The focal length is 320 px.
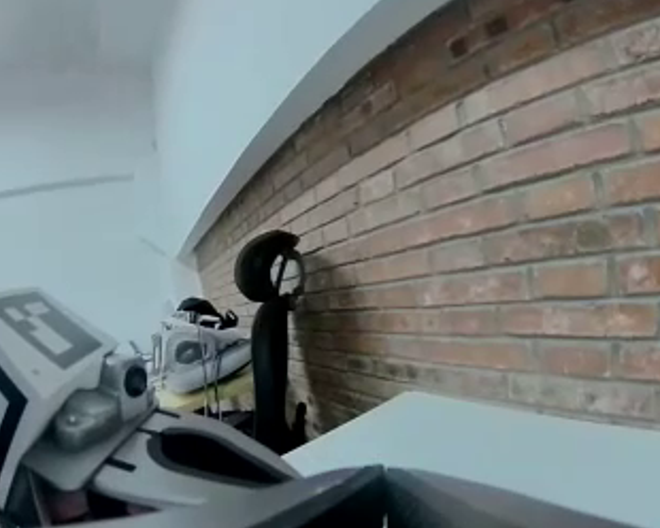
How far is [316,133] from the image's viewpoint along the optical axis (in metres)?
0.832

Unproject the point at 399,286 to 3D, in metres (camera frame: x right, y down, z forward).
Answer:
(0.140, 0.044, 0.645)

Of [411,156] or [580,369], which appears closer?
[580,369]

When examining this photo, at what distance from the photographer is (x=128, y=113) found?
2.290 meters

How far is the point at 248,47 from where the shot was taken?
0.812 meters

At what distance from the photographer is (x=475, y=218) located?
0.479 m

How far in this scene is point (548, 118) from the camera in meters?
0.363

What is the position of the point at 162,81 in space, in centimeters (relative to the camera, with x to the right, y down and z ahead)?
(-112.1, -119.5, 198.4)

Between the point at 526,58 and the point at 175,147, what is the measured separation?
1.759 meters

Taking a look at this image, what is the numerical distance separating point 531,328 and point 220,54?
1.193m

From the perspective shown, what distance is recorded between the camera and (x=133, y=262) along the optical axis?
2.174 meters

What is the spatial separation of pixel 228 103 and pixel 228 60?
0.452 feet

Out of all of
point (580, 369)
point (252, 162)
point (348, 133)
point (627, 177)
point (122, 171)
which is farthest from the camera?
point (122, 171)

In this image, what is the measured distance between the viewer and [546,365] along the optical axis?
38.8 centimetres

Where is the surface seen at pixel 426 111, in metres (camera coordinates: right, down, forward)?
(0.161, -0.274, 0.536)

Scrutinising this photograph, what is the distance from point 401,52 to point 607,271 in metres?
0.530

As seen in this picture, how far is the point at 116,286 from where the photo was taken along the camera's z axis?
2.089m

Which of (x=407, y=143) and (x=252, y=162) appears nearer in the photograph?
(x=407, y=143)

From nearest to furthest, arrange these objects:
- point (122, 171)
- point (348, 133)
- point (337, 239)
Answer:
point (348, 133) < point (337, 239) < point (122, 171)

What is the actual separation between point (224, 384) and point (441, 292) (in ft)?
2.842

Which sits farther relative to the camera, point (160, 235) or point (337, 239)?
point (160, 235)

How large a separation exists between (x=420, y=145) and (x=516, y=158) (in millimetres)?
190

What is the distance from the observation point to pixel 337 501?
7.7 centimetres
